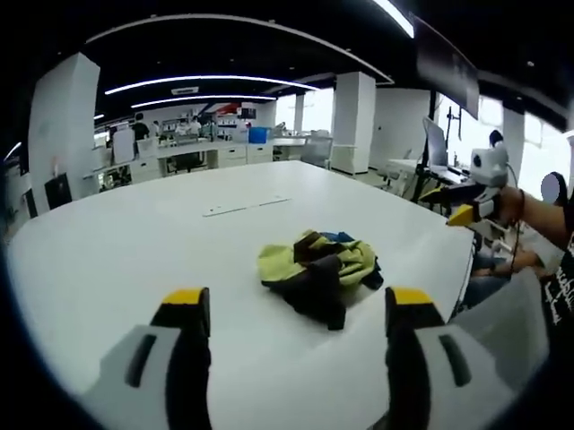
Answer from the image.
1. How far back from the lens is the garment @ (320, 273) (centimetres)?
23.2 centimetres
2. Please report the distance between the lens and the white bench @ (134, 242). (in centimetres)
34.2 centimetres
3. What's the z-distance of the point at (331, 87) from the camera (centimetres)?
485.3 centimetres
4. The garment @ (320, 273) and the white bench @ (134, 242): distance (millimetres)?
448 millimetres
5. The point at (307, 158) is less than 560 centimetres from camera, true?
Yes
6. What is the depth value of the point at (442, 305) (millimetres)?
229 millimetres
